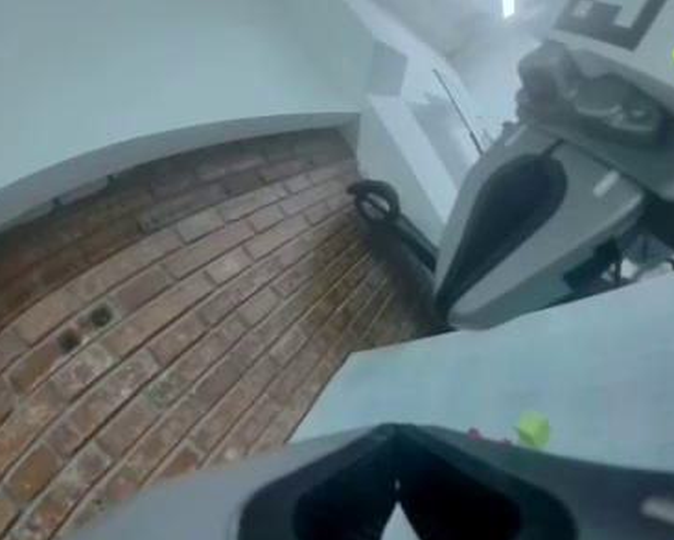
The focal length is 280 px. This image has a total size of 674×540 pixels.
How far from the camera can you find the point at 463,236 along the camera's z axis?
0.14 m

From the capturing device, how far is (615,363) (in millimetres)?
242

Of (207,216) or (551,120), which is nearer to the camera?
(551,120)

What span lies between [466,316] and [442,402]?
14.91 inches

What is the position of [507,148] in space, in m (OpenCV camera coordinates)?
(0.089, -0.067, 0.127)

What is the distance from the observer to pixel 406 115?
1.24m

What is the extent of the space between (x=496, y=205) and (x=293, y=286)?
0.65 meters

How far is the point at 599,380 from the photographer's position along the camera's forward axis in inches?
9.63

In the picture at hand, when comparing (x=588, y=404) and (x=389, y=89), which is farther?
(x=389, y=89)

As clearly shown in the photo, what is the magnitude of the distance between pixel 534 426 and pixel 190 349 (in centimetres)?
59.3

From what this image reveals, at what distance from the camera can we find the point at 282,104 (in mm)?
750

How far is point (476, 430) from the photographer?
0.32 m

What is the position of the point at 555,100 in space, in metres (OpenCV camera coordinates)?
(0.088, -0.074, 0.086)

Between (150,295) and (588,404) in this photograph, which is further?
(150,295)

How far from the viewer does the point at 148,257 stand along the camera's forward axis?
53.1 cm

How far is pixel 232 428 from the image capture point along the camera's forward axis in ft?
1.69

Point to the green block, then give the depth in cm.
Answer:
(533, 430), 23.7 cm

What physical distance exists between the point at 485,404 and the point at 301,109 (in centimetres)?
89.1
